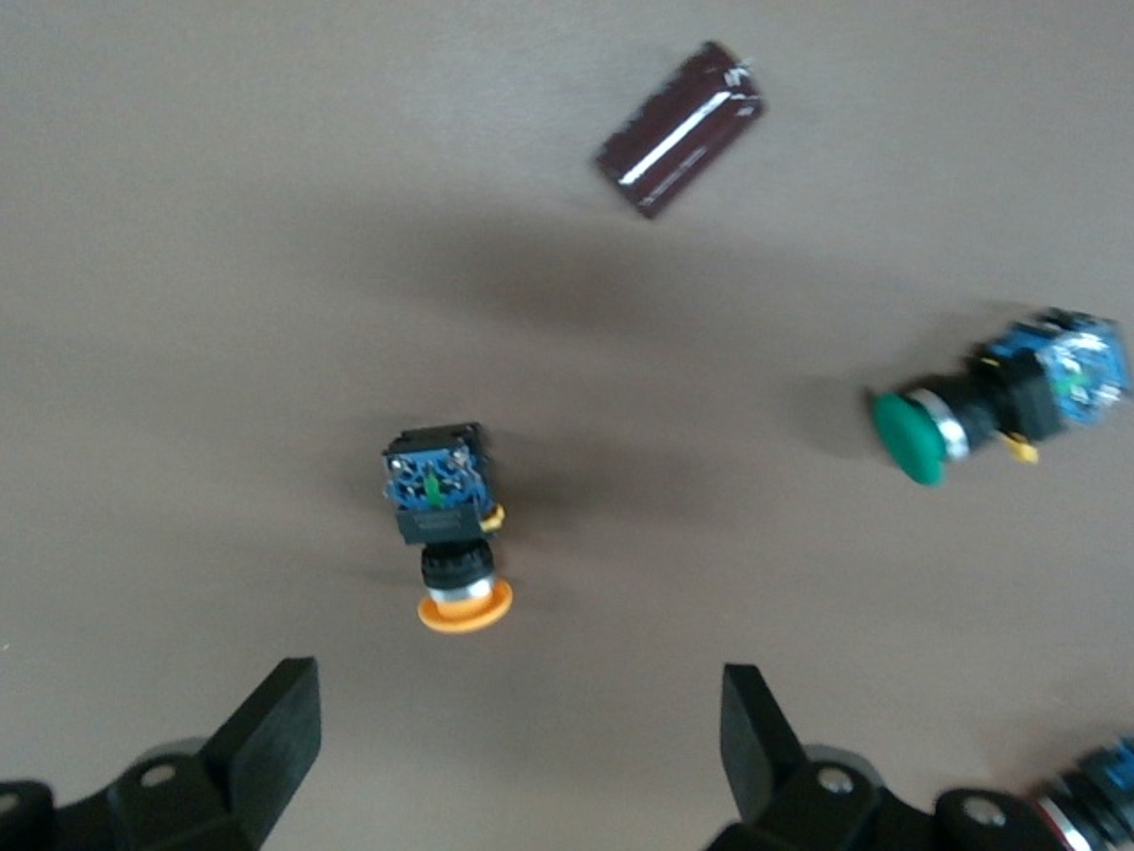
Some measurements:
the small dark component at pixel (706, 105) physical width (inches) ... 1.1
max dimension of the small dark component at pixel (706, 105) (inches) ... 2.1
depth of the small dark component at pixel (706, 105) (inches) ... 8.3
